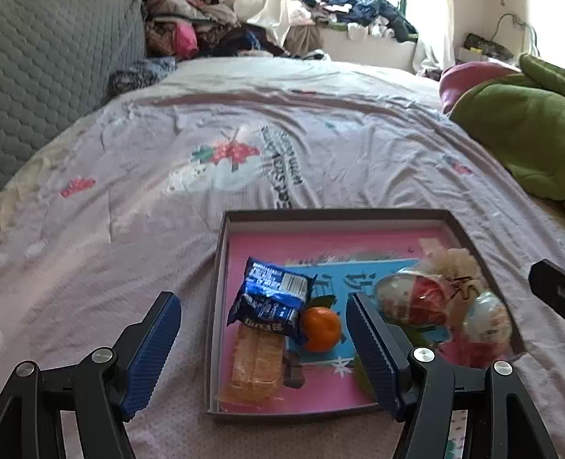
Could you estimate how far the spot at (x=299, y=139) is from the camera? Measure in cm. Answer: 53.6 cm.
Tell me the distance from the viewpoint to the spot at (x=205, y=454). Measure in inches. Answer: 6.5 in.
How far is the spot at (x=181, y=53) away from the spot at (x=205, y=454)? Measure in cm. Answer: 169.4 cm.
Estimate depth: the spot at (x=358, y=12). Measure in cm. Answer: 210.0 cm.
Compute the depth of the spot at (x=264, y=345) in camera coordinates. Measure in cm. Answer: 21.7 cm.
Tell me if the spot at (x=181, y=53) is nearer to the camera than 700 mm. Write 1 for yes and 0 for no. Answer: 0
